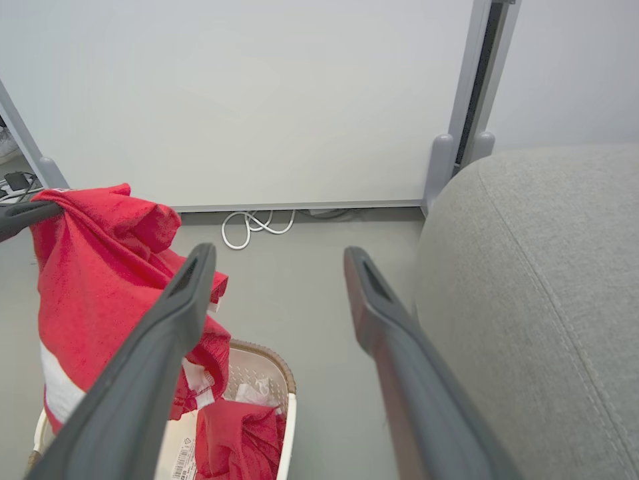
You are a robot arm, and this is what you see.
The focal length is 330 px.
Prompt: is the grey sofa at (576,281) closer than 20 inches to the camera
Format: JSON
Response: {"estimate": true}

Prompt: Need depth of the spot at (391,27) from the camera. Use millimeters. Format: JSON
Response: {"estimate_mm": 568}

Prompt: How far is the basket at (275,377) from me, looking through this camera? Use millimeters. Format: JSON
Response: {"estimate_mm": 425}

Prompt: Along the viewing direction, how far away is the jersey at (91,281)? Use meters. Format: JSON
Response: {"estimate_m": 0.171}

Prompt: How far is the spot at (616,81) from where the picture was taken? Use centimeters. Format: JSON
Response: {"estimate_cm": 61.5}

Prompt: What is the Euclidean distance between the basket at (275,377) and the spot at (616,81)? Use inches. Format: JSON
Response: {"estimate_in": 30.7}

